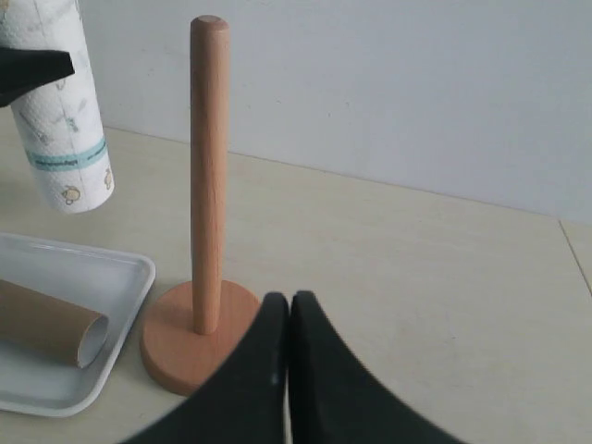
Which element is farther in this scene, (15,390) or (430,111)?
(430,111)

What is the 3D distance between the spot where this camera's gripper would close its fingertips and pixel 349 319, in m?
0.41

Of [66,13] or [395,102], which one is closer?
[66,13]

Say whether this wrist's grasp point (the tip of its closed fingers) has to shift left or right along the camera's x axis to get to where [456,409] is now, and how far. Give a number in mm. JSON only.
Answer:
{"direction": "right", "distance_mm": 155}

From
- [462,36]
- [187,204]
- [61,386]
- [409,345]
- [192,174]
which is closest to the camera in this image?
[192,174]

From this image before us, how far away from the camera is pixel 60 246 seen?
54.2 cm

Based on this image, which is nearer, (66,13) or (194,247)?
(66,13)

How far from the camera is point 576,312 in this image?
1.837 feet

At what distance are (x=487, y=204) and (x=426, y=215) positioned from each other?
0.379ft

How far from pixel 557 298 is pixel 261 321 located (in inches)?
23.28

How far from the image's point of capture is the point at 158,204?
63.6 cm

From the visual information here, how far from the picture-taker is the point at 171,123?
0.75m

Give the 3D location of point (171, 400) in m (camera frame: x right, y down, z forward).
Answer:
(-0.111, 0.179, 0.416)

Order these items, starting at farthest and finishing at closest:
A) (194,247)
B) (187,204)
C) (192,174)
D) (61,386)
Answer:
1. (187,204)
2. (61,386)
3. (194,247)
4. (192,174)

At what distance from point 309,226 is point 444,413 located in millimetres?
287

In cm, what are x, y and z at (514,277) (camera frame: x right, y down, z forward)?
(28.6, 9.8, 59.6)

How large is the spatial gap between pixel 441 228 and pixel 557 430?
292mm

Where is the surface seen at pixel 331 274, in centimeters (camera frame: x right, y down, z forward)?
(4.6, 8.9, 56.5)

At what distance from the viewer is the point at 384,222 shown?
0.66 meters

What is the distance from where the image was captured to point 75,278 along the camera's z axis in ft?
1.68

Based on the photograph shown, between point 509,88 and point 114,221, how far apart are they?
54.9cm

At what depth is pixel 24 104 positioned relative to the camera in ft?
0.99

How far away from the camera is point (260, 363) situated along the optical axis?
8.1 cm

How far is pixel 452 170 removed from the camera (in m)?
0.70

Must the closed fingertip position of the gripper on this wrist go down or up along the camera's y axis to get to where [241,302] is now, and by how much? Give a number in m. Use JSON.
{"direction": "down", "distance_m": 0.075}

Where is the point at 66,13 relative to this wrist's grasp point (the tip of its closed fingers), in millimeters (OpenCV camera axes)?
(-138, -147, 160)

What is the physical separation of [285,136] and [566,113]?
393 millimetres
